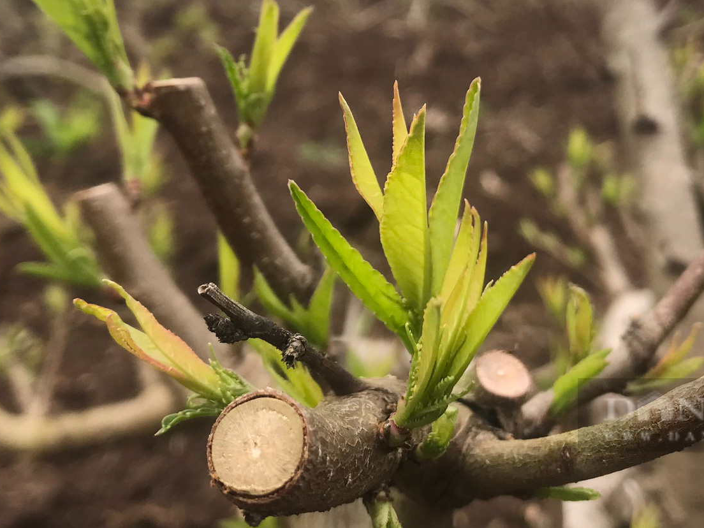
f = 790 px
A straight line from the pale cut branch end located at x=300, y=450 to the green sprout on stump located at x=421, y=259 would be 0.048 m long.
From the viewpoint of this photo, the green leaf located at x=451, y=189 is 0.176 m away.
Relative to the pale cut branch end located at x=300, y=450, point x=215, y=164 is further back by 0.091 m.
